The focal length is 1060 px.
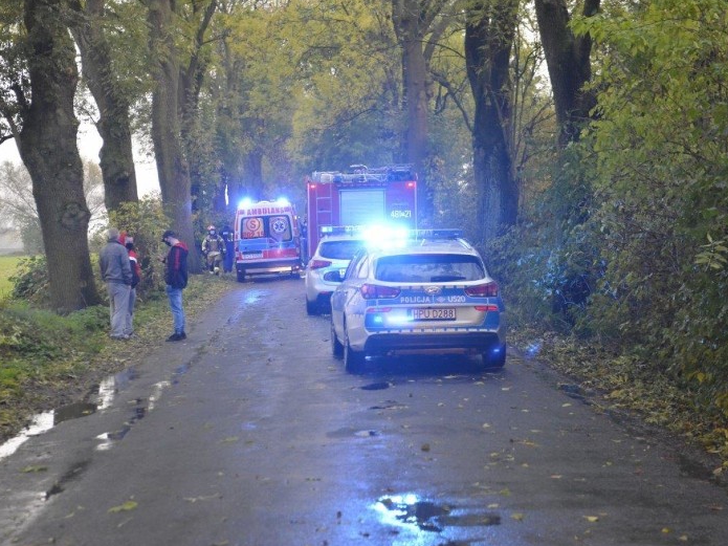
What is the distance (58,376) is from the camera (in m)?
13.6

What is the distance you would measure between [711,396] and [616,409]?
4.21 ft

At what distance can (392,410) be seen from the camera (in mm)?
10383

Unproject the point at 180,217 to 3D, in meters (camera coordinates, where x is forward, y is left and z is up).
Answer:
(33.99, 5.84, 1.77)

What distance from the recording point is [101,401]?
39.0 ft

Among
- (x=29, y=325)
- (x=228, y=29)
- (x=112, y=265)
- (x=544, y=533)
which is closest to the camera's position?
(x=544, y=533)

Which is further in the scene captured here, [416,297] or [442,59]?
[442,59]

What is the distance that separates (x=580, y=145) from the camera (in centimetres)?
1536

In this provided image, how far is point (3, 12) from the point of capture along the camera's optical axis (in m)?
18.4

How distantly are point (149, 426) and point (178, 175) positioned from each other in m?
24.3

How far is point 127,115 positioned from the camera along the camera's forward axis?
2397cm

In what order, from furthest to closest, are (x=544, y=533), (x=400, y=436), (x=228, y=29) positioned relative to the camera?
1. (x=228, y=29)
2. (x=400, y=436)
3. (x=544, y=533)

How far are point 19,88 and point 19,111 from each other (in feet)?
1.71

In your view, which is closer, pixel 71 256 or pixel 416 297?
pixel 416 297

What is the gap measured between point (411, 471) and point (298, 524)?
5.12ft

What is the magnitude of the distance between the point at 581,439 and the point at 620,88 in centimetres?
636

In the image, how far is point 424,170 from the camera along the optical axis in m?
34.6

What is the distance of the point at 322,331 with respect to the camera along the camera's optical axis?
19.0m

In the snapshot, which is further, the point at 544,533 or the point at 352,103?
the point at 352,103

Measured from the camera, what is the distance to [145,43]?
2349cm

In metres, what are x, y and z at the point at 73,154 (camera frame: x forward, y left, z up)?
(19.18, 5.21, 2.13)

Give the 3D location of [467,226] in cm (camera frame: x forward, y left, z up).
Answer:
(2819, -275, 122)

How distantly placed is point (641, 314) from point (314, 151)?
134 ft
